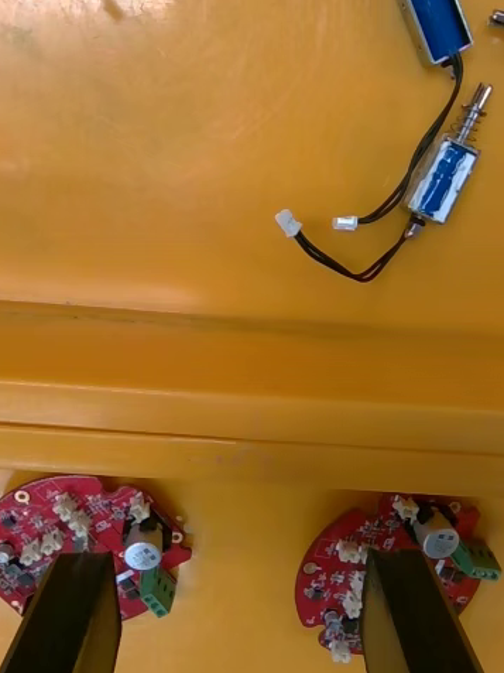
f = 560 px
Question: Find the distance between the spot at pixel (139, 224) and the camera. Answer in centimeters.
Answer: 21.6 centimeters

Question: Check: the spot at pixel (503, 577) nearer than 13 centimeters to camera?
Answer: No

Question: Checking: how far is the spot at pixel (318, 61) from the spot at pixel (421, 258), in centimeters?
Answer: 8.5 centimeters

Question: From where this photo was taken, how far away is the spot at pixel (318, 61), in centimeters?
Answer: 19.8 centimeters

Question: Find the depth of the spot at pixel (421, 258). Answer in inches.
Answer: 8.7 inches

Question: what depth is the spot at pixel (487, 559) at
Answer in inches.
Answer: 10.0 inches

